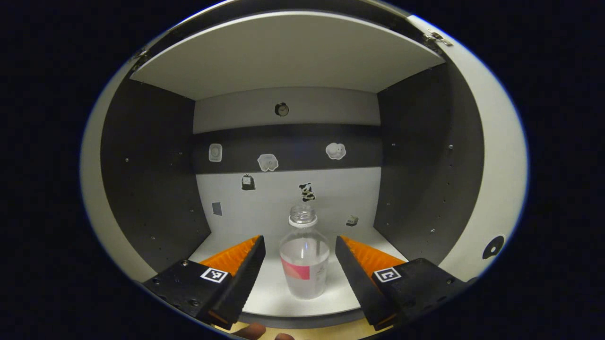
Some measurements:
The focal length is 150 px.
Question: From the camera's viewpoint, is the spot at (355, 221) closer in than the spot at (205, 270)?
Answer: Nope

Question: Along the viewing direction, how far away is the spot at (241, 236)?
Answer: 35.8 cm

Question: Can you tell how far the spot at (223, 134) is from the camera?
Answer: 31.7 cm

